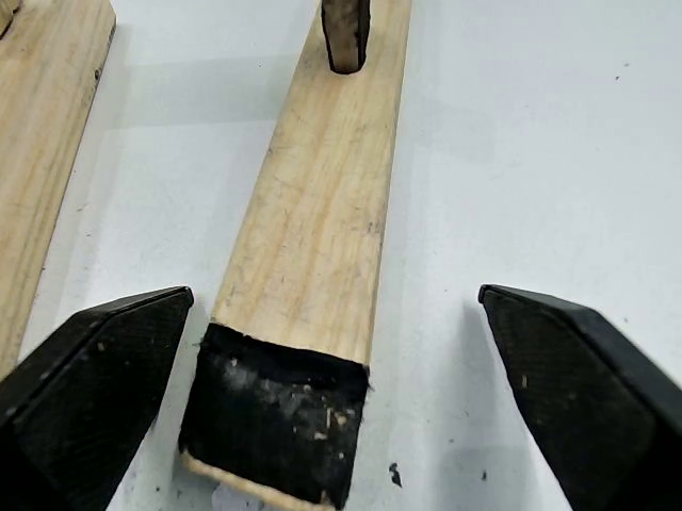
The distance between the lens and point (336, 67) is 12.1cm.
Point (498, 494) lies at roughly 8.5cm from the camera.
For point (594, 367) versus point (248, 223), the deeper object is point (248, 223).
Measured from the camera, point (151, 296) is 8.0cm away.
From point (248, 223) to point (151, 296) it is 3.3cm.
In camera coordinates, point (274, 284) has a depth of 8.7cm.
